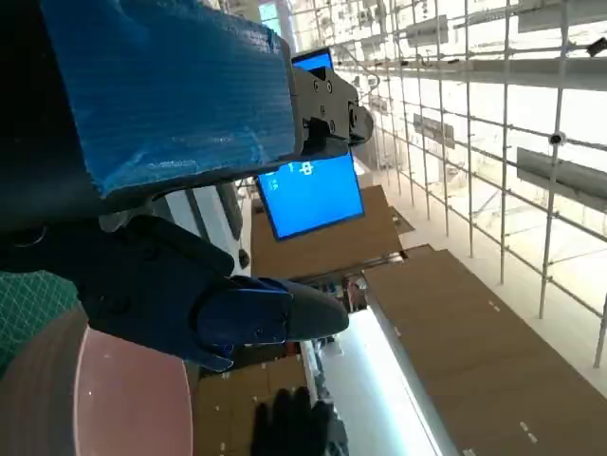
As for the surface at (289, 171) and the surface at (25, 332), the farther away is the surface at (289, 171).
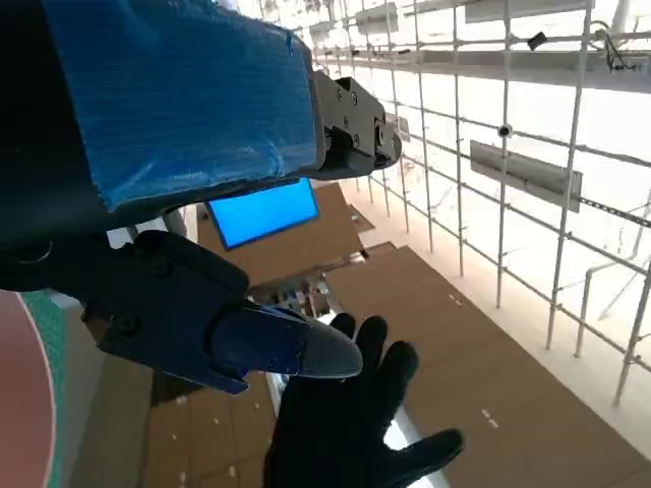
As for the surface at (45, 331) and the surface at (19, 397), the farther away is the surface at (45, 331).
